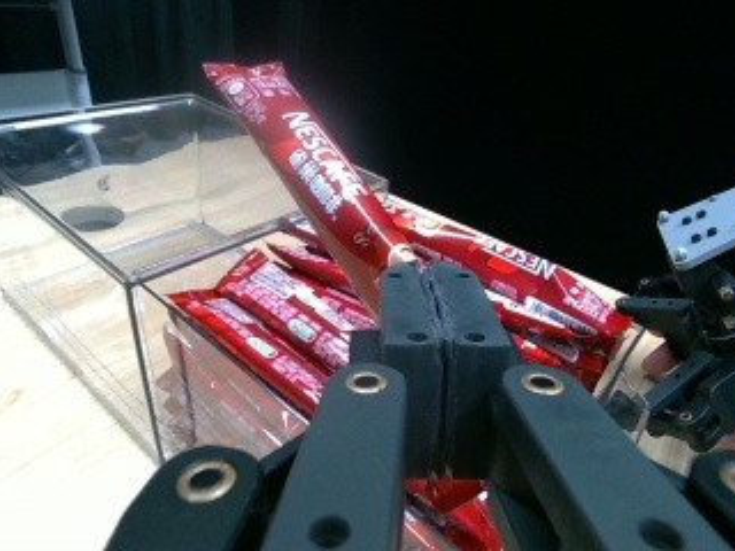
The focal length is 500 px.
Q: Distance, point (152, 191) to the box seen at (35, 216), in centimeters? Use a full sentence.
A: Point (152, 191) and the box seen at (35, 216) sit about 15.9 centimeters from each other.
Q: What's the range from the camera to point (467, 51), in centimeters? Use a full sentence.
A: The distance from the camera to point (467, 51) comes out to 87.3 centimeters.
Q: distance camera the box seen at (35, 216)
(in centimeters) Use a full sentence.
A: The z-distance from the camera to the box seen at (35, 216) is 21.7 centimeters.
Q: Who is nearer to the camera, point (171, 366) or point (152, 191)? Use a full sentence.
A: In the depth comparison of point (171, 366) and point (152, 191), the closer one is point (171, 366).
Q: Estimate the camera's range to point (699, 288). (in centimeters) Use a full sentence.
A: Measured from the camera, point (699, 288) is 24.7 centimeters away.
